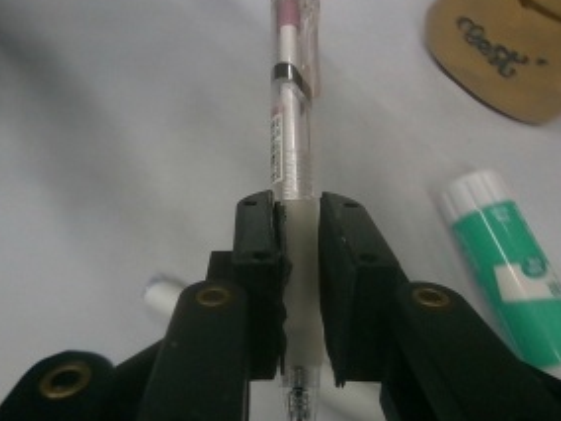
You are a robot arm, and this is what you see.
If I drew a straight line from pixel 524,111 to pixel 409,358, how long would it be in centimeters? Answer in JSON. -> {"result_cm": 16.8}
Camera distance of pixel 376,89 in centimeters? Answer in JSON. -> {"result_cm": 21.1}
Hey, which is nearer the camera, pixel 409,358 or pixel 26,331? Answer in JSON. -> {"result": "pixel 409,358"}
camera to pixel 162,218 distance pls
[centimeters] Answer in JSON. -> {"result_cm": 19.0}
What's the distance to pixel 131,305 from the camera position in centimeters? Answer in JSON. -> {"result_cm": 17.7}
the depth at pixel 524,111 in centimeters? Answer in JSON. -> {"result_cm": 19.2}
